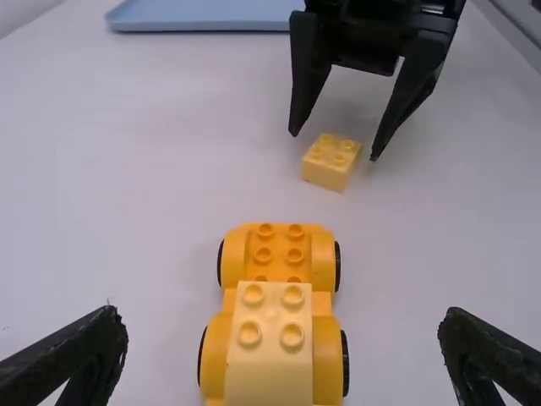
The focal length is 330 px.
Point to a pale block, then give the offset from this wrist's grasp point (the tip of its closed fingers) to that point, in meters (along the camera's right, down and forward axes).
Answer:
(270, 363), offset (-0.003, 0.023, 0.025)

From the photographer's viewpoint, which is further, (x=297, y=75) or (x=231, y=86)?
(x=231, y=86)

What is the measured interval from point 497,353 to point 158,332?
148mm

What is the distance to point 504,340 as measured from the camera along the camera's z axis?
7.1cm

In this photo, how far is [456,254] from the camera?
19.2cm

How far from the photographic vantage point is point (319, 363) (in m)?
0.124

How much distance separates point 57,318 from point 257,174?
14.9 cm

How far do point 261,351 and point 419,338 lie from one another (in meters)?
0.085

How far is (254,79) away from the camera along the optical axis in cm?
34.5

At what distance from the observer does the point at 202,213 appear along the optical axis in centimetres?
22.0

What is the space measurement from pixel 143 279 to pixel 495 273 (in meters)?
0.199

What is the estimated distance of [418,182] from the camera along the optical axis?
233mm

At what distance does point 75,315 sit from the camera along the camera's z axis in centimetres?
17.4

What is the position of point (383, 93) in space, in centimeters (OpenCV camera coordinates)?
(10.2, -10.9, 31.9)

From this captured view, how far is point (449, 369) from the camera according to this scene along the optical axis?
0.090 m

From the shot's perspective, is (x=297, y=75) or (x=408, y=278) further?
(x=297, y=75)

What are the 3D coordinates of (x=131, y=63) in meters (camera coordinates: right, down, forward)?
(-0.172, -0.168, 0.384)

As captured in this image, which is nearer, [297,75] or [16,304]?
[16,304]
